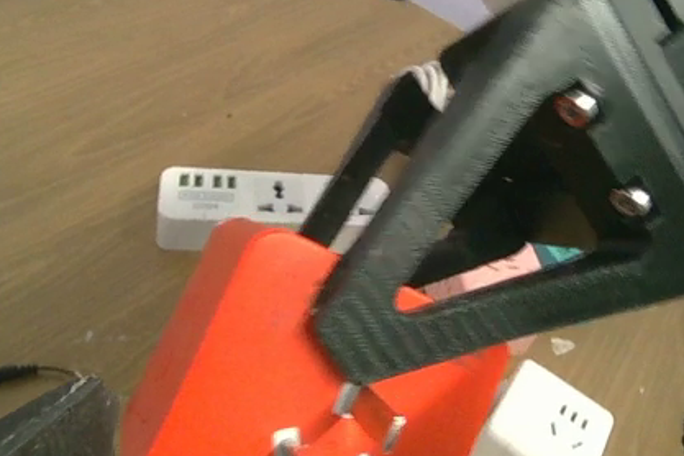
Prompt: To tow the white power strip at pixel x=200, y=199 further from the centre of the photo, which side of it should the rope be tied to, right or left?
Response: left

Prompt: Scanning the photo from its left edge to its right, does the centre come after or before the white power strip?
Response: after

